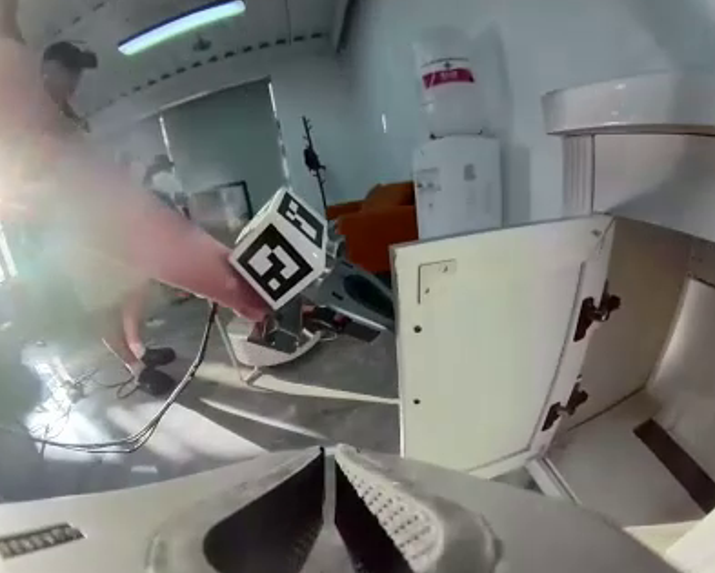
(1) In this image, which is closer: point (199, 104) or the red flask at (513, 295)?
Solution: I can't tell, because I don't see any red flask.
(2) At which pixel can you see the open door, and how far away, in centimetres?
Solution: (499, 339), 30.0 centimeters
